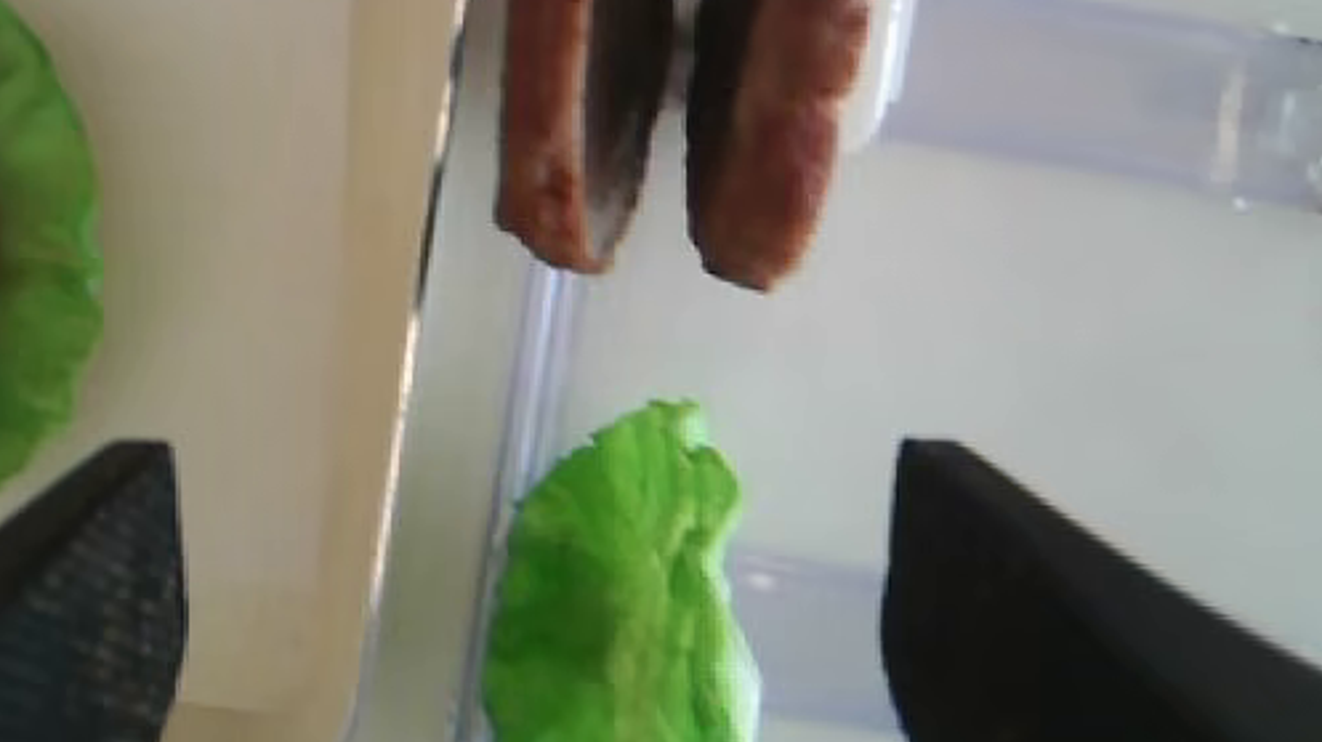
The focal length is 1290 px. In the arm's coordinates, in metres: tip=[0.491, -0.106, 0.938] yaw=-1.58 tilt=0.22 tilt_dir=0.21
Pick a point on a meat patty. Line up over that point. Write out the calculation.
Meat patty: at (786, 6)
Going straight down, the gripper lands at: (563, 255)
Offset right in the image ≈ 0.032 m
Offset up in the image ≈ 0.050 m
Image right, in the arm's axes = (cos(yaw), sin(yaw)) = (cos(-1.58), sin(-1.58)) = (-0.009, -1.000)
Image up, in the arm's axes = (-sin(yaw), cos(yaw)) = (1.000, -0.009)
Move = offset right × image right + offset up × image up = 0.032 × (-0.009, -1.000) + 0.050 × (1.000, -0.009) = (0.050, -0.032) m
Goal = tip + move = (0.491, -0.106) + (0.050, -0.032) = (0.541, -0.138) m
Distance to move = √(0.050² + (-0.032)²) = 0.059 m
Lined up before moving (within 0.02 m)? 0.059 ≥ 0.02, so no
